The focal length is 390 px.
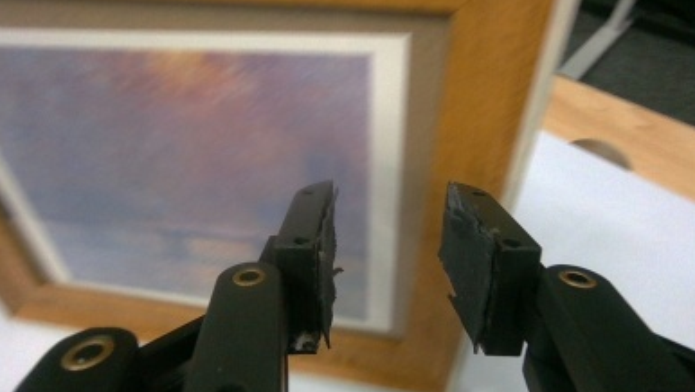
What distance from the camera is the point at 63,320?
0.207 meters

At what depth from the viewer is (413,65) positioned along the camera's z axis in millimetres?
115

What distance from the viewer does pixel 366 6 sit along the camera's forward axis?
0.108 metres

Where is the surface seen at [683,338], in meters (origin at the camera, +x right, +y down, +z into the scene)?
(0.179, 0.076, 0.206)

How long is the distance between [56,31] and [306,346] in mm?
128

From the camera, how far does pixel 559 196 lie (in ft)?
0.864

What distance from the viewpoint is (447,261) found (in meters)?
0.104

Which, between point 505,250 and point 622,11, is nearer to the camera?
point 505,250

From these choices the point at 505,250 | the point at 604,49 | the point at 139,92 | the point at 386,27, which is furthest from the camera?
the point at 604,49

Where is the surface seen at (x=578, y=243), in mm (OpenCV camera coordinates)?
(144, 30, 242)

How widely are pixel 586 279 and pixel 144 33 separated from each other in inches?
5.34

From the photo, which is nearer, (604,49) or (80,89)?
(80,89)

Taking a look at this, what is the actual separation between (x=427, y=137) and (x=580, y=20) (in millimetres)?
1681

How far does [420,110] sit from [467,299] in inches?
2.39

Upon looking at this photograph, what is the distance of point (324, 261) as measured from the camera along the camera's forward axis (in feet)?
0.269

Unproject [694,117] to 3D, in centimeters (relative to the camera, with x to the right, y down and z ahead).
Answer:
(102.2, -23.1, 113.8)

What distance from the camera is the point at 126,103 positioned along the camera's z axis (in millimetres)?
138

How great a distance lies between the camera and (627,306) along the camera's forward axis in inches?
2.33

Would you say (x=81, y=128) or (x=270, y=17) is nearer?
(x=270, y=17)

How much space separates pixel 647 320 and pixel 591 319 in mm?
208

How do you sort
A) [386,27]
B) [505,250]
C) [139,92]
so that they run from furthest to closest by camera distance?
[139,92]
[386,27]
[505,250]

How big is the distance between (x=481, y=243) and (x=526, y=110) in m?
0.056

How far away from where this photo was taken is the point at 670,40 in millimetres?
1354
